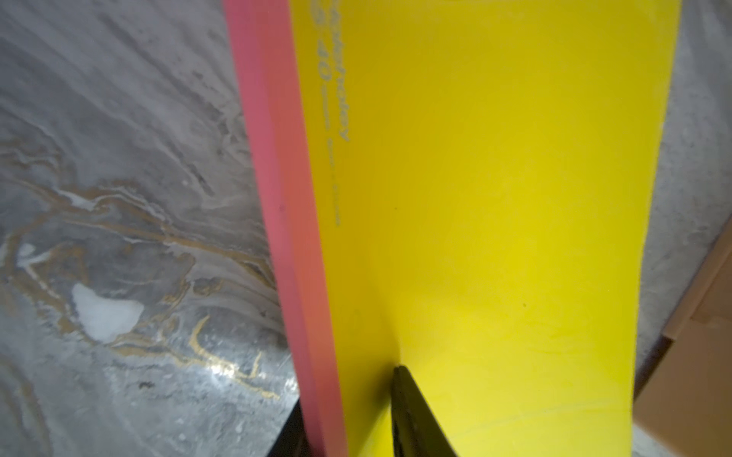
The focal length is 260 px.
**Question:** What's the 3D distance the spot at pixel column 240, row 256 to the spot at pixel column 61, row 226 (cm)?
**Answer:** Estimated: 5.4 cm.

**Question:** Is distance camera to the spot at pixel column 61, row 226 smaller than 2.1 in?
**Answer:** No.

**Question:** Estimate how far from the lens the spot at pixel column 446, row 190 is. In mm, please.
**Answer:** 94 mm or so.

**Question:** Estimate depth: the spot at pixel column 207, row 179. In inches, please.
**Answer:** Roughly 3.4 in from the viewpoint.

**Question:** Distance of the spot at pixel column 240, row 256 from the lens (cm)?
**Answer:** Around 9.3 cm.

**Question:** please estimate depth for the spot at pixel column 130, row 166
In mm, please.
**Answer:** Roughly 82 mm.

